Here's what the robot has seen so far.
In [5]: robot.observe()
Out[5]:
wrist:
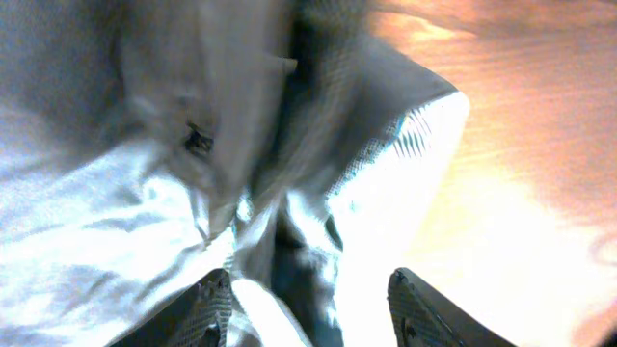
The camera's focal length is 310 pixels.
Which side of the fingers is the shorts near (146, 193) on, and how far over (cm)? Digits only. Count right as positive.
-9.4

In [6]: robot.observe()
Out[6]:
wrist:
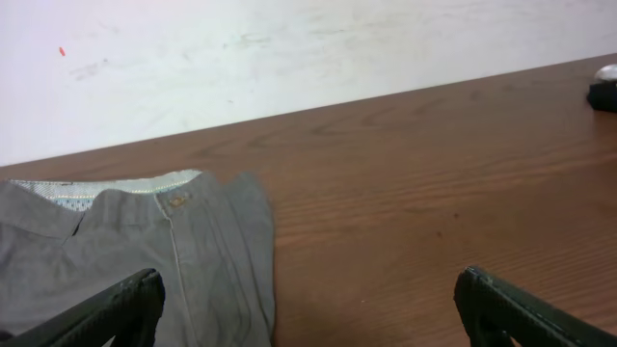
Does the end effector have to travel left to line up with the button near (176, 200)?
Yes.

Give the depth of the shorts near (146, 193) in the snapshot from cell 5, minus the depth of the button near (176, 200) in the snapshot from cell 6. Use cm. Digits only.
-14.8

